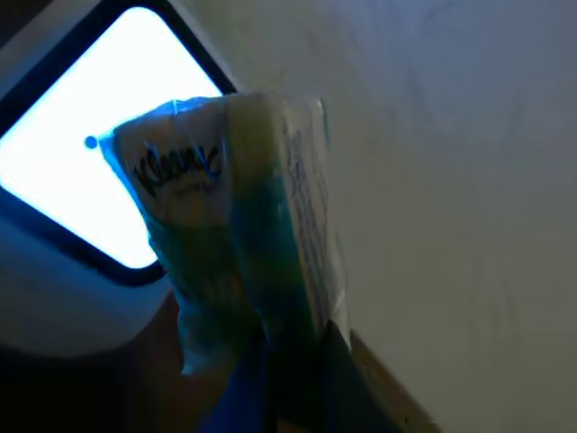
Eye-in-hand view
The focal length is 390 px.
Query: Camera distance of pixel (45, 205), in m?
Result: Roughly 0.109 m from the viewpoint.
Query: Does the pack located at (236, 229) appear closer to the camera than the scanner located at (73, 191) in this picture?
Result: yep
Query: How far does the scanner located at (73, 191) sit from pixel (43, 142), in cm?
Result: Close to 1.6 cm.
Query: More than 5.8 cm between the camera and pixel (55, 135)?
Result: yep
